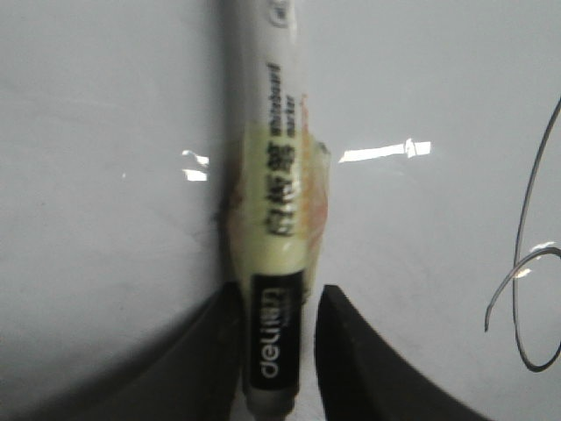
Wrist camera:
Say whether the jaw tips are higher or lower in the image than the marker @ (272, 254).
Lower.
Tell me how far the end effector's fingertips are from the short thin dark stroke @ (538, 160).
About 12.7 centimetres.
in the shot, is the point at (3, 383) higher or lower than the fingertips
Lower.
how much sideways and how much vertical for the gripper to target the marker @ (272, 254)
0.2 centimetres to the left and 2.4 centimetres up.
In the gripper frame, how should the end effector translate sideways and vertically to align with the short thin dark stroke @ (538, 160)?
10.4 centimetres to the right and 2.3 centimetres up.
